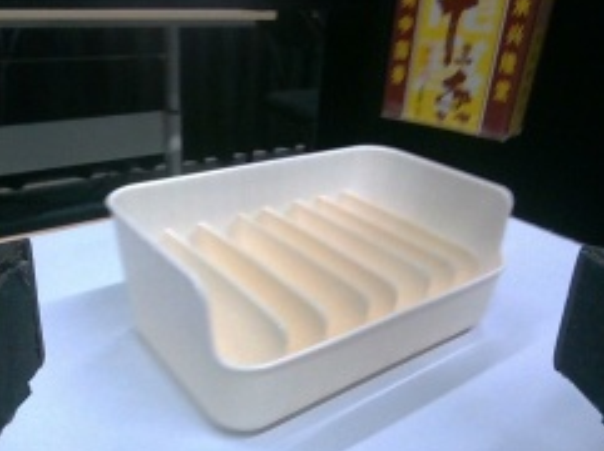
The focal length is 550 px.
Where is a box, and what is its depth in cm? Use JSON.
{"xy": [312, 261], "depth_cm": 31.6}
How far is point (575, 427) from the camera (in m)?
0.293
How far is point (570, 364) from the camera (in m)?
0.089
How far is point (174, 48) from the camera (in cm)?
175.6
